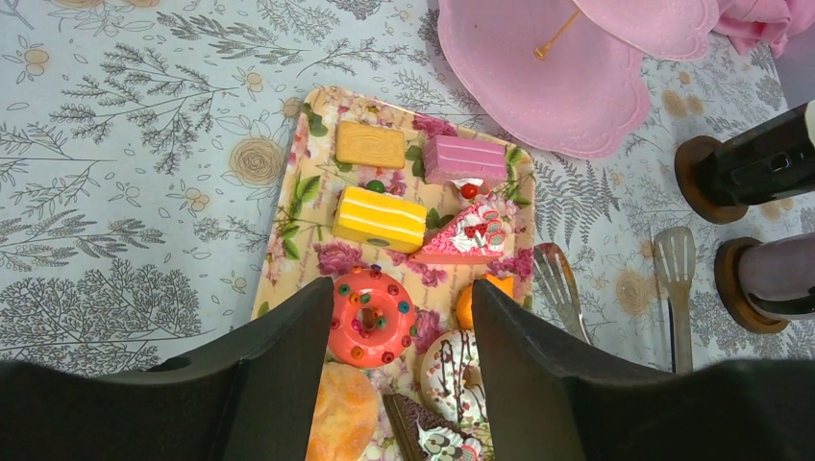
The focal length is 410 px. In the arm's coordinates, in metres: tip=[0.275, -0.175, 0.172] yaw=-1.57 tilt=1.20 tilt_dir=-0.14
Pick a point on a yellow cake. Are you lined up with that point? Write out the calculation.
Yellow cake: pixel (381, 220)
Going straight down, the gripper lands at: (326, 323)
Offset right in the picture ≈ 0.029 m
Offset up in the picture ≈ 0.072 m
Picture right, in the arm's axes = (cos(yaw), sin(yaw)) = (cos(-1.57), sin(-1.57)) = (0.001, -1.000)
Picture up, in the arm's axes = (-sin(yaw), cos(yaw)) = (1.000, 0.001)
Move = offset right × picture right + offset up × picture up = 0.029 × (0.001, -1.000) + 0.072 × (1.000, 0.001) = (0.072, -0.029) m
Target = tip + move = (0.275, -0.175) + (0.072, -0.029) = (0.347, -0.204) m
Length of the move = √(0.072² + (-0.029)²) = 0.078 m
Lined up (within 0.02 m)? 0.078 ≥ 0.02, so no
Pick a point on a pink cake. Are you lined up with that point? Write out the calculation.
Pink cake: pixel (459, 158)
Going straight down, the gripper lands at: (326, 323)
Offset right in the picture ≈ 0.094 m
Offset up in the picture ≈ 0.133 m
Picture right, in the arm's axes = (cos(yaw), sin(yaw)) = (cos(-1.57), sin(-1.57)) = (0.001, -1.000)
Picture up, in the arm's axes = (-sin(yaw), cos(yaw)) = (1.000, 0.001)
Move = offset right × picture right + offset up × picture up = 0.094 × (0.001, -1.000) + 0.133 × (1.000, 0.001) = (0.133, -0.094) m
Target = tip + move = (0.275, -0.175) + (0.133, -0.094) = (0.408, -0.269) m
Length of the move = √(0.133² + (-0.094)²) = 0.163 m
Lined up (within 0.02 m)? 0.163 ≥ 0.02, so no
